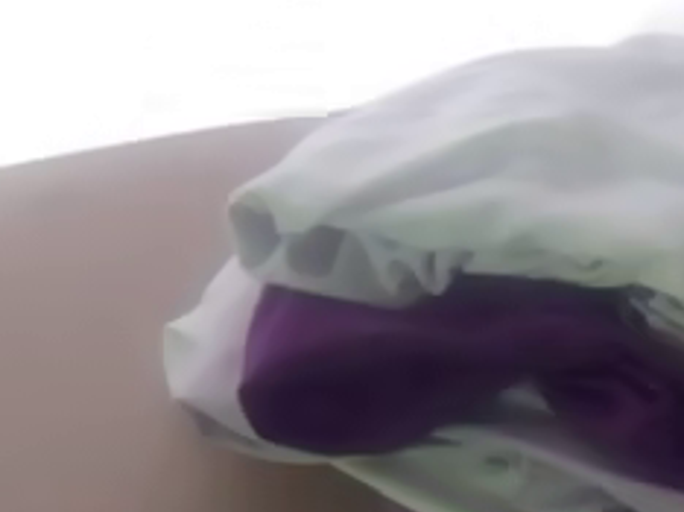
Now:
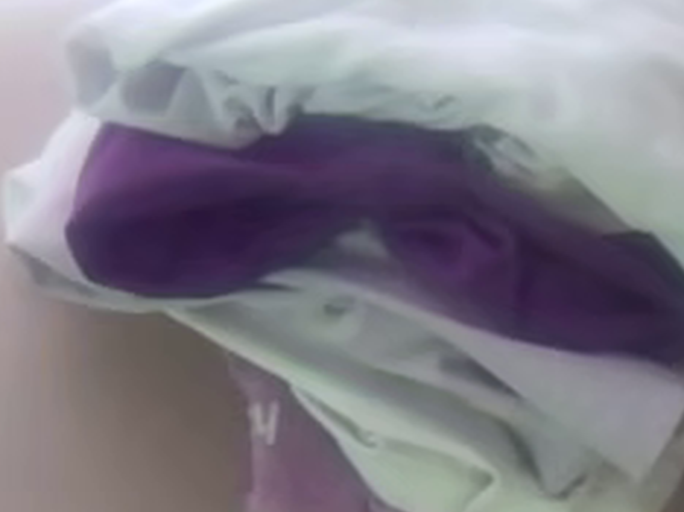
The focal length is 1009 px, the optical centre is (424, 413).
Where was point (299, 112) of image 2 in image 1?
[459, 273]
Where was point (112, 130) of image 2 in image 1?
[277, 291]
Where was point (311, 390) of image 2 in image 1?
out of view
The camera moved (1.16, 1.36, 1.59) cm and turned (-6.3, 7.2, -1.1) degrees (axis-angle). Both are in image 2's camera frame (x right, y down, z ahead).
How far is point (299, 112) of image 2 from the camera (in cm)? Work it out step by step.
In image 1: (459, 273)
Lens distortion: too large to triangulate
Depth: about 32.7 cm
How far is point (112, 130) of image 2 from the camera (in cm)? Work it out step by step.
In image 1: (277, 291)
Lens distortion: too large to triangulate
Depth: about 33.1 cm
